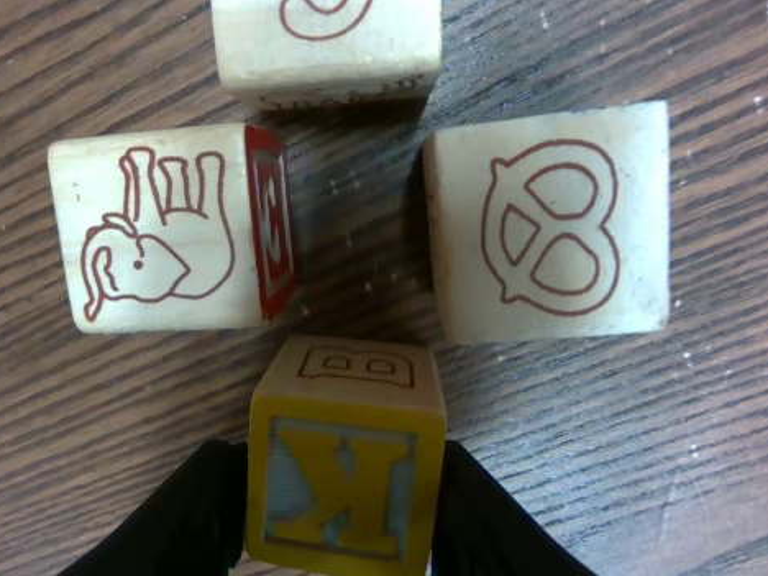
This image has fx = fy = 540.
The pretzel cube seen at (550, 224) lies at roughly 70 millimeters from the camera.
The move that takes the tool tip to the elephant cube seen at (164, 232), in its own frame, is 22 millimeters left, 45 millimeters up and 2 millimeters forward.
In the pointing direction, the distance still to close between the jaws and the red-letter cube seen at (320, 33) is 6 millimeters.
On the wrist cam picture, the red-letter cube seen at (320, 33) is away from where the fingers aim, vertically, by 71 millimeters up.
The gripper is lined up with the pretzel cube seen at (550, 224) once it moves 31 millimeters right and 48 millimeters up.
